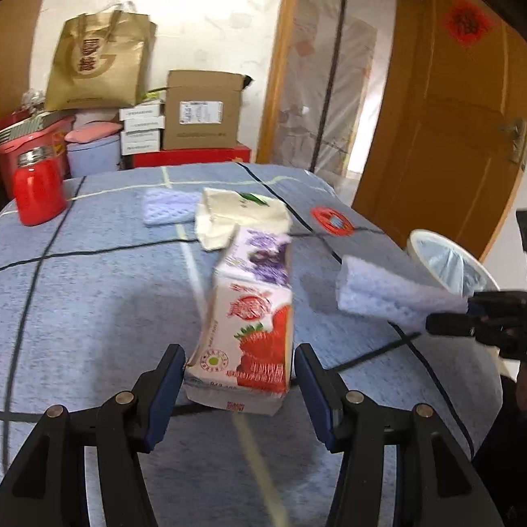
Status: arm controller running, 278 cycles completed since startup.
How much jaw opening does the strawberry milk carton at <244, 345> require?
It measures about 4.8cm.
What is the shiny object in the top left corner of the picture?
A gold gift bag
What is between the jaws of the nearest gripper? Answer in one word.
Carton
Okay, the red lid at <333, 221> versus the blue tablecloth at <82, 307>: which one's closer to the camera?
Going with the blue tablecloth.
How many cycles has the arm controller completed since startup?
The arm controller has completed 278 cycles since startup.
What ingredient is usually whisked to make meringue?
Egg whites
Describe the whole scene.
A robot gripper is reaching over a table covered with a blue cloth, with a carton showing strawberries between its jaws. A second gripper at the right holds a pale folded cloth, and boxes, a gold bag and a red jar sit at the back of the table. Behind the table there is an open brown door and a bin with a bag in it.
